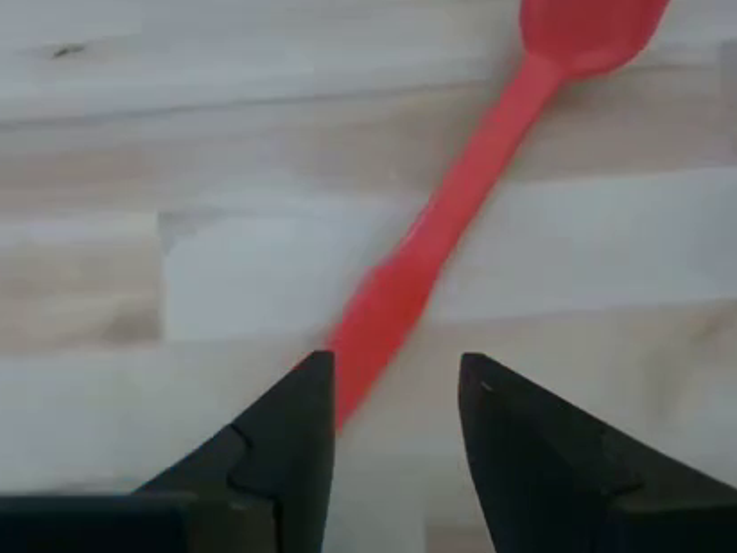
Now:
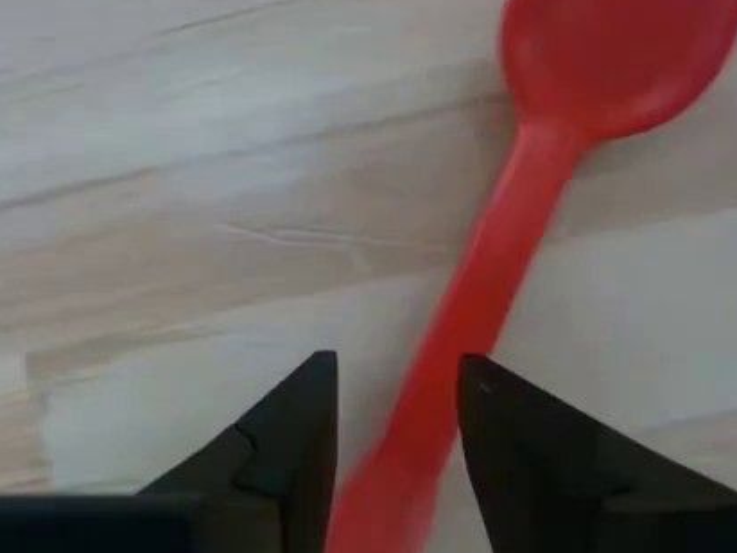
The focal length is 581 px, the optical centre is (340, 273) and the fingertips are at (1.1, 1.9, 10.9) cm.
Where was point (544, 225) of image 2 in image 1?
[522, 139]
